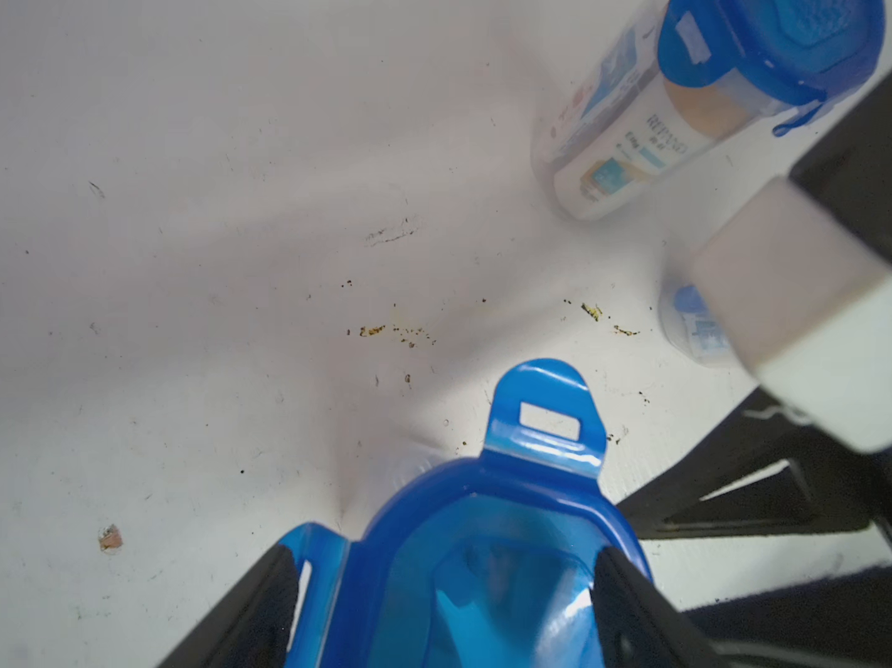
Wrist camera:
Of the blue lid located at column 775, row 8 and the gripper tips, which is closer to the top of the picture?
the blue lid located at column 775, row 8
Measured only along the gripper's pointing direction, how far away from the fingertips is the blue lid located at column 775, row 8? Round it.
approx. 12 cm
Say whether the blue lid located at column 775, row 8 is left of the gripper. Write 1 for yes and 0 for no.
0
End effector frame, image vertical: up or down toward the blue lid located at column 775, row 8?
up
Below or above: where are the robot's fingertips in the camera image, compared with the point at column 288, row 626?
above
